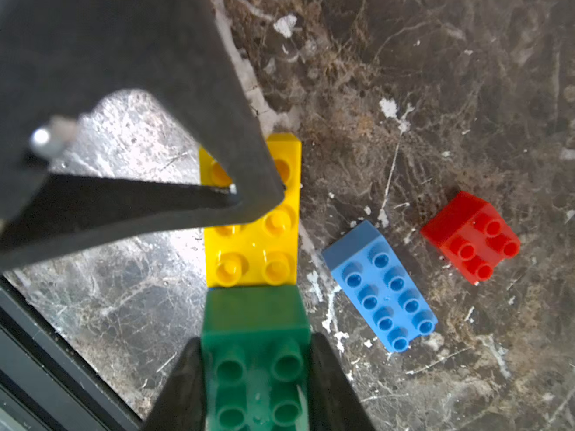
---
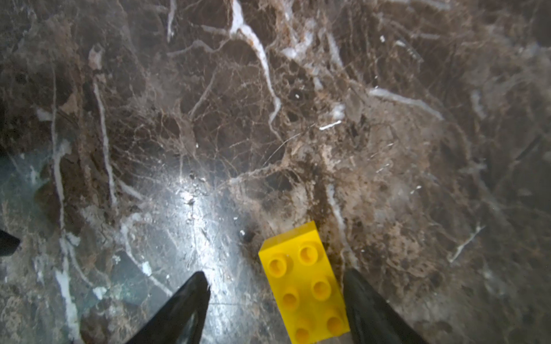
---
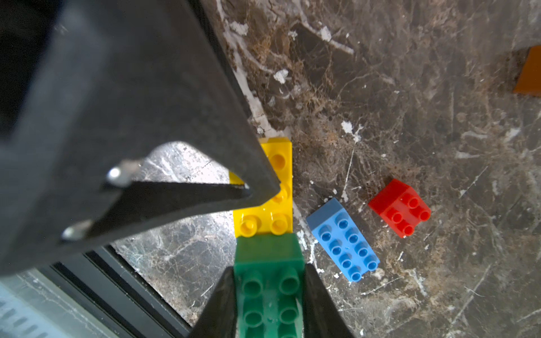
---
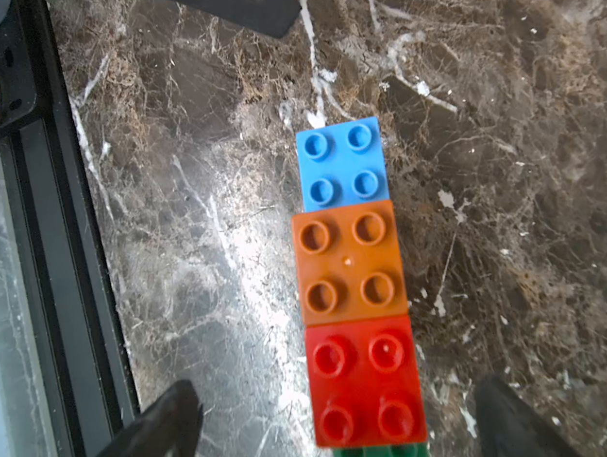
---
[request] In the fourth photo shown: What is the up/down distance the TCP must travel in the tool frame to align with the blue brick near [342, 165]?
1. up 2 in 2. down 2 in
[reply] 1
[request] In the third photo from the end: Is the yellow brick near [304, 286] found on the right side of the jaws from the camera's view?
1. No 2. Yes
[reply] 2
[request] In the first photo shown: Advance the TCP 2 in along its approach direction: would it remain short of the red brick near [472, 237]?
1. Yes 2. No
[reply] 1
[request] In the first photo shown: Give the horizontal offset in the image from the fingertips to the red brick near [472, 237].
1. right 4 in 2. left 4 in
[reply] 1
